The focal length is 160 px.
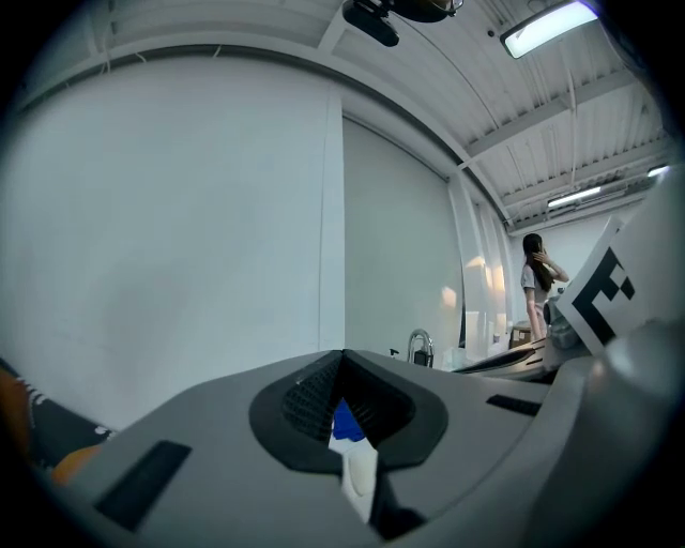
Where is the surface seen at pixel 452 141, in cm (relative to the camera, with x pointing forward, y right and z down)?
(132.1, 124.2, -150.2)

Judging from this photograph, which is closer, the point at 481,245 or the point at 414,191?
the point at 414,191

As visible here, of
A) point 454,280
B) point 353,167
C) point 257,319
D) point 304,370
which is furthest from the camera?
point 454,280

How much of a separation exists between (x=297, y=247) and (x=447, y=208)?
1902mm

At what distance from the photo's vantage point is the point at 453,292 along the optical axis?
1419 millimetres

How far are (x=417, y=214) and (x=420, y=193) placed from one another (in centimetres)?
27.7

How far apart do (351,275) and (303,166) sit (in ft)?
1.801

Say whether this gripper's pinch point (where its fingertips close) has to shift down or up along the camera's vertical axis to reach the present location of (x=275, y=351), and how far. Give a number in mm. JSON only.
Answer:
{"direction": "down", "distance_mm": 185}

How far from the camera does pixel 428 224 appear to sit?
4.308 feet

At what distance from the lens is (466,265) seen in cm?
159.1

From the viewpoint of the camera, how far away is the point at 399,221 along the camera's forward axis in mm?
1094

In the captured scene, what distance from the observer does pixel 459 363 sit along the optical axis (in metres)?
0.731

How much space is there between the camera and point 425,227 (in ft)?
4.169

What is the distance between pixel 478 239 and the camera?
1562mm

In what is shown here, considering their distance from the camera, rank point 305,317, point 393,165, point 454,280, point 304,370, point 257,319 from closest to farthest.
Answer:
point 304,370 → point 257,319 → point 305,317 → point 393,165 → point 454,280

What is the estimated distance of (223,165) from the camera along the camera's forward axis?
426 millimetres

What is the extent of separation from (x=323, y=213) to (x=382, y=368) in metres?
0.587

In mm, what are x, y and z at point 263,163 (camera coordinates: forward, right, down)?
(496, -293, -410)

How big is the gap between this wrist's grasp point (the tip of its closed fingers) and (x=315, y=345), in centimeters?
45.0

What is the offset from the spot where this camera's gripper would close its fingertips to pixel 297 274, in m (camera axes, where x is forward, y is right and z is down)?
(0.400, -0.156, -0.050)

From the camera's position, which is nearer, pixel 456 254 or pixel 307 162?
pixel 307 162

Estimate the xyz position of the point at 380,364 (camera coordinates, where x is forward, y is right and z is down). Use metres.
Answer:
(0.085, 0.022, 0.053)

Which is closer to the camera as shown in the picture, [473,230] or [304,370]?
[304,370]

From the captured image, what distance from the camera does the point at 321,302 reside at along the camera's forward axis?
1.764 feet

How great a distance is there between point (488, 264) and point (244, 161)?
9.969 ft

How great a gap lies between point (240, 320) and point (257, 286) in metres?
0.112

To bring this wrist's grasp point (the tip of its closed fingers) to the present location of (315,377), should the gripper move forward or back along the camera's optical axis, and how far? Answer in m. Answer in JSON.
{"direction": "back", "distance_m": 0.033}
